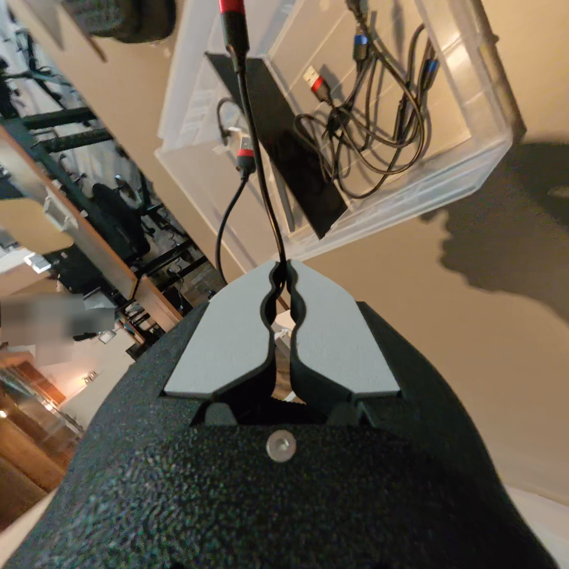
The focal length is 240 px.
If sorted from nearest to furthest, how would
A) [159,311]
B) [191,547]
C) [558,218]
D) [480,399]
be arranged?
1. [191,547]
2. [558,218]
3. [480,399]
4. [159,311]

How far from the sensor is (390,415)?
0.189ft

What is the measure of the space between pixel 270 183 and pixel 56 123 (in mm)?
2360

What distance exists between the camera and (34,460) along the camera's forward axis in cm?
450.7

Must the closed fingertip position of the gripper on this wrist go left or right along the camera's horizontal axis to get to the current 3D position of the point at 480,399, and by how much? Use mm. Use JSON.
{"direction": "right", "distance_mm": 294}

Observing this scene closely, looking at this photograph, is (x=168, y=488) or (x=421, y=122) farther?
(x=421, y=122)

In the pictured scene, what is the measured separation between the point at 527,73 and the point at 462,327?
252mm

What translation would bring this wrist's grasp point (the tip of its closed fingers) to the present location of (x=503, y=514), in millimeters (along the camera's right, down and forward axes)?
(40, 53, -99)

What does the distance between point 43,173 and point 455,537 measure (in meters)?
1.981

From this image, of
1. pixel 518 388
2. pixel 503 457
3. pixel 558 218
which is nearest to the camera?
pixel 558 218

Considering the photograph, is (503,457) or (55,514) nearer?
(55,514)

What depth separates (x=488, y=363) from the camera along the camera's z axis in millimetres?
315

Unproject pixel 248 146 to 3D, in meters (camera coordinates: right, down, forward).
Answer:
(-0.029, -0.110, 0.190)

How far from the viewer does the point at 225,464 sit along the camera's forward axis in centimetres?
4.6

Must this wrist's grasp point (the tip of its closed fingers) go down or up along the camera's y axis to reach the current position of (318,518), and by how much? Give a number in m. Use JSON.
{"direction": "down", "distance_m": 0.051}

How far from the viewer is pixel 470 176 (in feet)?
0.481

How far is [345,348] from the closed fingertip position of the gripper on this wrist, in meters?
0.077

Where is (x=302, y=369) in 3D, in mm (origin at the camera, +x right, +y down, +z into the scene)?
(5, 25, 69)

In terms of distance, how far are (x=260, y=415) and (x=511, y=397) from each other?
1.206 feet

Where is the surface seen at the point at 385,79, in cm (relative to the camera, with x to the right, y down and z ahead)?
(8.8, -18.0, 20.9)

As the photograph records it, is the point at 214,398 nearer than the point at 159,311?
Yes

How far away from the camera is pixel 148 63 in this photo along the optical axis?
1.210 feet

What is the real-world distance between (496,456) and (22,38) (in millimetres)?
3398

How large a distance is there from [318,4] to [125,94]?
1.382ft

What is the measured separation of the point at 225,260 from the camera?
1.912 ft

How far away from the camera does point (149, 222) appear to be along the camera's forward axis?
241.0 cm

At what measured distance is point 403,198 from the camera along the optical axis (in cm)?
19.1
